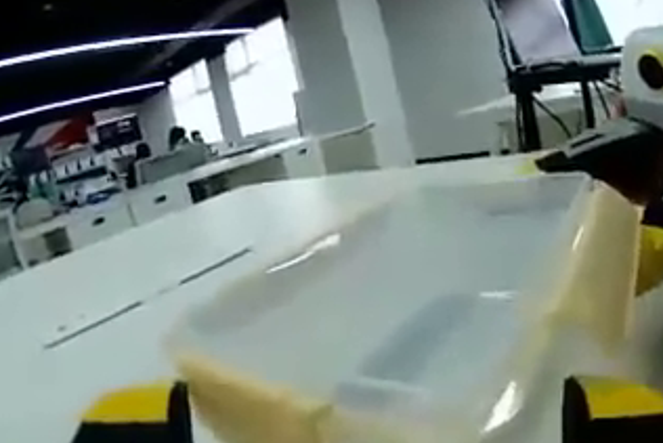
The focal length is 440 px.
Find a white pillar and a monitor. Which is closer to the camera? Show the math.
White pillar: pixel (343, 51), depth ≈ 431.5 cm
Monitor: pixel (533, 24), depth ≈ 89.2 cm
Comparison: 89.2 < 431.5
Closer: monitor
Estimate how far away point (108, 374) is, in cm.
27.1
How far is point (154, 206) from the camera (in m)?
2.299
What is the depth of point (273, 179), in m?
3.175
